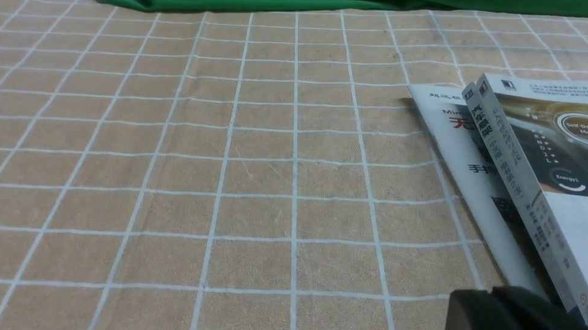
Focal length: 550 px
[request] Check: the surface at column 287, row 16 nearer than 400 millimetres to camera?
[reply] no
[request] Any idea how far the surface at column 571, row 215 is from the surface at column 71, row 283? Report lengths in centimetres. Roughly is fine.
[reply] About 29 centimetres.
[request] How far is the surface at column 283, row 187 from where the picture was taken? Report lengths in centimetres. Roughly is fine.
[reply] 40 centimetres from the camera.
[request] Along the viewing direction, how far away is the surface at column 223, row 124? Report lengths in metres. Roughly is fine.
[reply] 0.47 metres from the camera.
